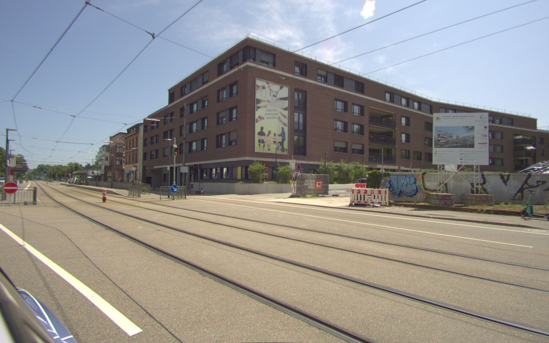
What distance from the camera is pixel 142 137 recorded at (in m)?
64.1

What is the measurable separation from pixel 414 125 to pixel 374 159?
13.5 metres

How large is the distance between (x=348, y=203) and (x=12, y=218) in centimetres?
1765

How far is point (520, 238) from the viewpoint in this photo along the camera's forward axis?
8.07 meters

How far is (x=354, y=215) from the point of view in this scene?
43.0 feet

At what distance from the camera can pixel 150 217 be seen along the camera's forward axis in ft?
37.3

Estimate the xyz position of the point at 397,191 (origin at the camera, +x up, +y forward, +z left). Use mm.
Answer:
(-1337, 18432, -8203)

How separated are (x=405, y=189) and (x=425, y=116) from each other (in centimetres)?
4364

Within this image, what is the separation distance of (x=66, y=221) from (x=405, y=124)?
173ft

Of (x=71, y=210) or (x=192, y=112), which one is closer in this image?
(x=71, y=210)

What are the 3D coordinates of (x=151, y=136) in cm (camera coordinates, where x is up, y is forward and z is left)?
(679, 5797, 2415)

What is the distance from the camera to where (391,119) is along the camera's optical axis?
49.5m

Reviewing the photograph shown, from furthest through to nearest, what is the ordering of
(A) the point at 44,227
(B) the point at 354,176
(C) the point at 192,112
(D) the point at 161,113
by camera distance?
(D) the point at 161,113 > (C) the point at 192,112 > (B) the point at 354,176 > (A) the point at 44,227

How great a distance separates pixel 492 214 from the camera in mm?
13643

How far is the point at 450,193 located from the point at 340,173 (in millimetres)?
20821

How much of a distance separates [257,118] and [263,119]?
79 centimetres

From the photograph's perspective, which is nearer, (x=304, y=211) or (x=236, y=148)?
(x=304, y=211)

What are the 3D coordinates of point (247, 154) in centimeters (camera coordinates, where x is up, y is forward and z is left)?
(177, 3199, 258)

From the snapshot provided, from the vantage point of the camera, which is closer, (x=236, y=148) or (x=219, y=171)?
(x=236, y=148)

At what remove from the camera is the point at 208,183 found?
36163mm

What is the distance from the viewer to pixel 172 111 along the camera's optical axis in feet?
163

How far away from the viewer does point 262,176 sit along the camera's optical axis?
100ft

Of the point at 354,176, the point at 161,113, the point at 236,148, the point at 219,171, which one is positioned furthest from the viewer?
the point at 161,113
